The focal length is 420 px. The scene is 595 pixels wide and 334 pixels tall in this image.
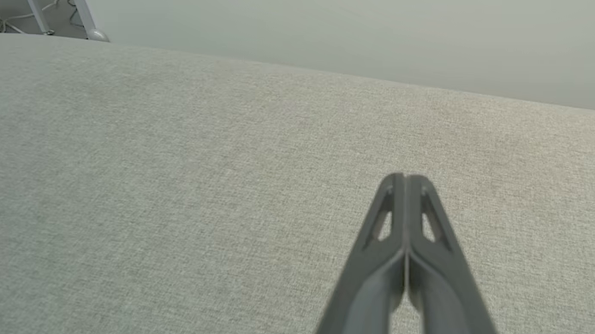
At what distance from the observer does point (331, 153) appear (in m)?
0.336

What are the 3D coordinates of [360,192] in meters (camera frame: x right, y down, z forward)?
(0.045, 0.018, 0.299)

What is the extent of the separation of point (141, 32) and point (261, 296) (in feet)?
2.325

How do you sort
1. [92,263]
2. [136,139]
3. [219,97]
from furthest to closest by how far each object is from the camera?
[219,97]
[136,139]
[92,263]

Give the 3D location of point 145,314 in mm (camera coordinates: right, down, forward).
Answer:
(-79, 79, 249)

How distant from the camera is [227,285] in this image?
0.256 m

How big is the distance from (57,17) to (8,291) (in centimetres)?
161.8

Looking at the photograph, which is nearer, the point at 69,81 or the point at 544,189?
the point at 544,189

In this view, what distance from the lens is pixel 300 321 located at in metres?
0.233

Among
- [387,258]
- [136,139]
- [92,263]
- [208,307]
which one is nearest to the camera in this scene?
[387,258]

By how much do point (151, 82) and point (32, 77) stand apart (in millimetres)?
121

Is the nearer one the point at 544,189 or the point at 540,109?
the point at 544,189

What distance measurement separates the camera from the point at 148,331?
0.242 metres

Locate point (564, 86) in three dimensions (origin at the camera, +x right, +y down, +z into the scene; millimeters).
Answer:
(385, -117, 543)

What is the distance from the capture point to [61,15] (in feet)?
5.362

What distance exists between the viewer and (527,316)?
216 millimetres

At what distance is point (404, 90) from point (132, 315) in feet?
1.040

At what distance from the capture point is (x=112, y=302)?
0.844 ft

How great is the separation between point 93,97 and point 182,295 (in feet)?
0.818

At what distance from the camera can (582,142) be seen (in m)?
0.334

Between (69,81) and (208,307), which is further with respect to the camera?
(69,81)

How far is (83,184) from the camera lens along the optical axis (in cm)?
33.0

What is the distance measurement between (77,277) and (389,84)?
321 millimetres
